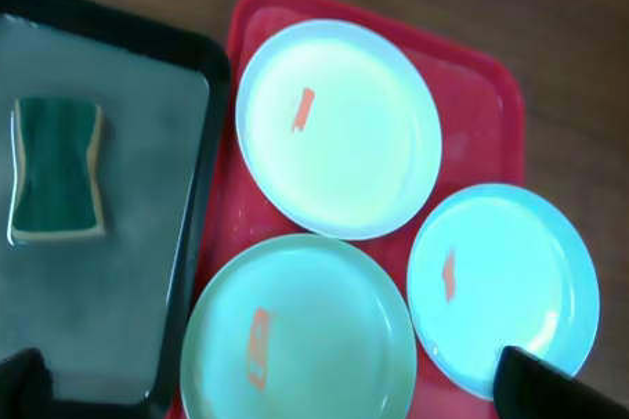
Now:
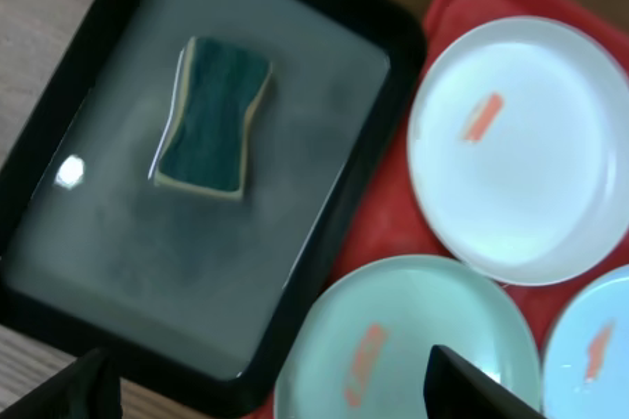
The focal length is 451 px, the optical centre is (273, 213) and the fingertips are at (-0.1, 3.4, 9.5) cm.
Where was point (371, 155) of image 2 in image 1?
[208, 163]
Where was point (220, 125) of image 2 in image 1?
[62, 171]
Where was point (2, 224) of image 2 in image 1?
out of view
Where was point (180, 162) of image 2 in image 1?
[33, 215]
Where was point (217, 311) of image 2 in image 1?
[110, 342]
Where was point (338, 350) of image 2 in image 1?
[232, 342]
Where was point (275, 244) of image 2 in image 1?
[148, 264]
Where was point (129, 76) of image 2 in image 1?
out of view
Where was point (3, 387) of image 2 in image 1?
out of view
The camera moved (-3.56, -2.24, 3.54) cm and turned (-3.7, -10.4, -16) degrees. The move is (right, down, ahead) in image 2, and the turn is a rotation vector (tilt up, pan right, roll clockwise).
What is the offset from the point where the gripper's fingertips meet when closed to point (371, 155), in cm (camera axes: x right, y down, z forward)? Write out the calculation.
In image 1: (208, 163)
Lens distortion: small
With the camera's turn undone = (208, 163) rotated by (3.7, 10.4, 16) degrees = (309, 129)
Disparity in x = 309 - 371 = -62 px
Pixels from centre = 309 - 273 = 36 px
Depth = (focal length * move right - pixels from centre * move ahead) / disparity = (451 * (-3.56) - 36 * 3.54) / (-62) = (-1605.56 - 127.44) / (-62) = -1733 / (-62) = 28.0 cm
Right of the camera = (x - centre x) * depth / focal length = (371 - 273) * 28.0 / 451 = 6.1 cm
Down from the camera = (y - centre y) * depth / focal length = (155 - 213) * 28.0 / 451 = -3.6 cm
Offset = (right, down, depth) - fingertips = (6.1, -3.6, 28.0) - (-0.1, 3.4, 9.5) = (6.2, -7.0, 18.5) cm
Would closing now pinch that exact spot? no
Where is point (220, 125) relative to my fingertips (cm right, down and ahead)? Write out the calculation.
In image 1: (62, 171)
Lens distortion: small
With the camera's turn undone = (62, 171) rotated by (3.7, 10.4, 16) degrees = (174, 102)
Disparity in x = 174 - 220 = -46 px
Pixels from centre = 174 - 273 = -99 px
Depth = (focal length * move right - pixels from centre * move ahead) / disparity = (451 * (-3.56) - (-99) * 3.54) / (-46) = (-1605.56 - (-350.46)) / (-46) = -1255.1 / (-46) = 27.3 cm
Right of the camera = (x - centre x) * depth / focal length = (220 - 273) * 27.3 / 451 = -3.2 cm
Down from the camera = (y - centre y) * depth / focal length = (125 - 213) * 27.3 / 451 = -5.3 cm
Offset = (right, down, depth) - fingertips = (-3.2, -5.3, 27.3) - (-0.1, 3.4, 9.5) = (-3.1, -8.7, 17.8) cm
Would closing now pinch that exact spot? no
